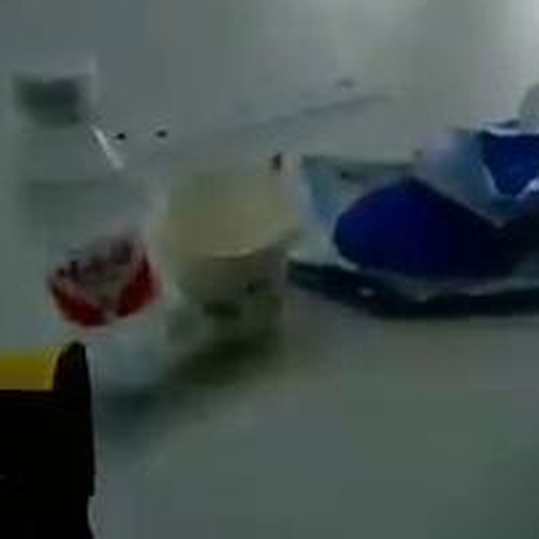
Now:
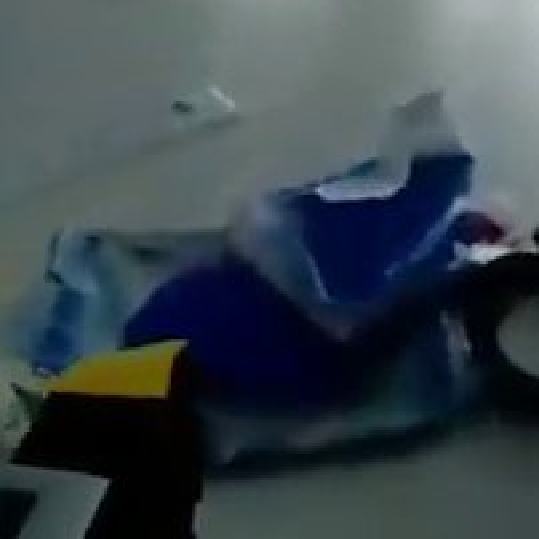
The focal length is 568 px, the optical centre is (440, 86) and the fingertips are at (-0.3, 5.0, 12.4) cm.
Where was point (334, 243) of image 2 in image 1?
[500, 161]
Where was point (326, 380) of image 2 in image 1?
[483, 258]
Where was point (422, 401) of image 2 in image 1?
out of view
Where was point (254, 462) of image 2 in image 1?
[435, 306]
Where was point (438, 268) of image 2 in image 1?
out of view
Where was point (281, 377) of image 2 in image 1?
[454, 253]
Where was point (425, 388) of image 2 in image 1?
out of view
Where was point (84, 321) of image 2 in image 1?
[304, 215]
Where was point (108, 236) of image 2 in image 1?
[322, 159]
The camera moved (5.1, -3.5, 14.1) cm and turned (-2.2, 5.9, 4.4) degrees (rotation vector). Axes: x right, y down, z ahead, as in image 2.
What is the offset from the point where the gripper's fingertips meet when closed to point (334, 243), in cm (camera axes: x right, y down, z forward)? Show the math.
Match in image 1: (500, 161)
Lens distortion: small
Without the rotation = (500, 161) rotated by (2.2, -5.9, -4.4) degrees = (446, 136)
Parallax in x = 446 - 334 = 112 px
Pixels from centre = 446 - 440 = 6 px
Depth = (focal length × move right - pixels from centre × move ahead) / parallax = (568 × 5.1 - 6 × 14.1) / 112 = (2896.8 - 84.6) / 112 = 2812.2 / 112 = 25.1 cm
Right of the camera ≈ -4.9 cm
Down from the camera ≈ 7.2 cm
From the fingertips = (right, down, depth) - fingertips = (-4.9, 7.2, 25.1) - (-0.3, 5.0, 12.4) = (-4.6, 2.2, 12.7) cm
Between the fingers? no
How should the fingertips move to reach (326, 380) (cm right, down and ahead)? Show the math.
Match in image 1: (483, 258)
Lens distortion: too large to triangulate
Estimated depth ≈ 23.1 cm
Right of the camera ≈ -5.2 cm
Down from the camera ≈ 13.4 cm
From the fingertips = (right, down, depth) - fingertips = (-5.2, 13.4, 23.1) - (-0.3, 5.0, 12.4) = (-4.9, 8.4, 10.7) cm
Between the fingers? no
